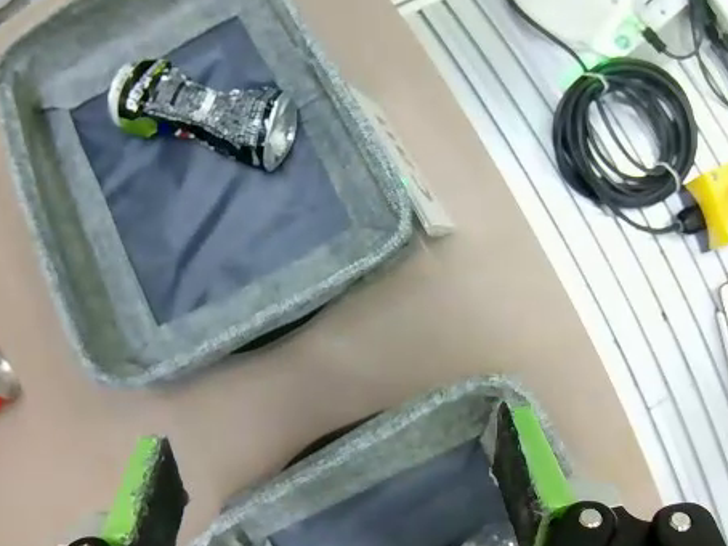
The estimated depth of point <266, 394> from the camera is 15.8 in.
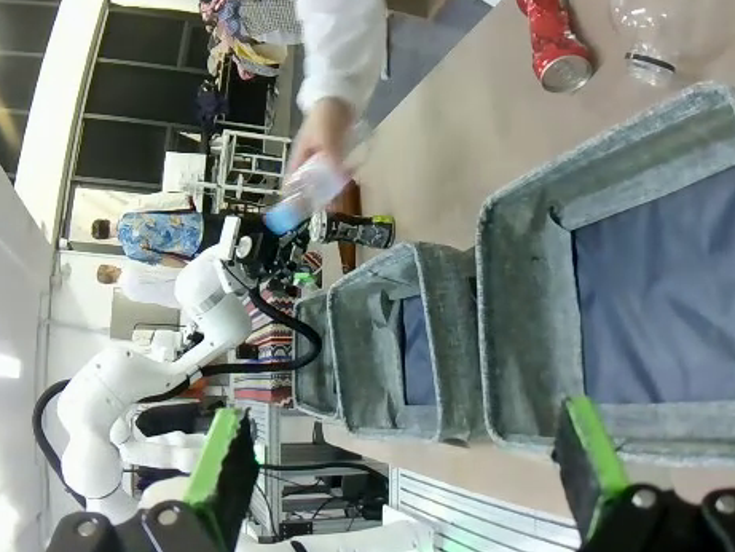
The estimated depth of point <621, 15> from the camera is 18.1 in.
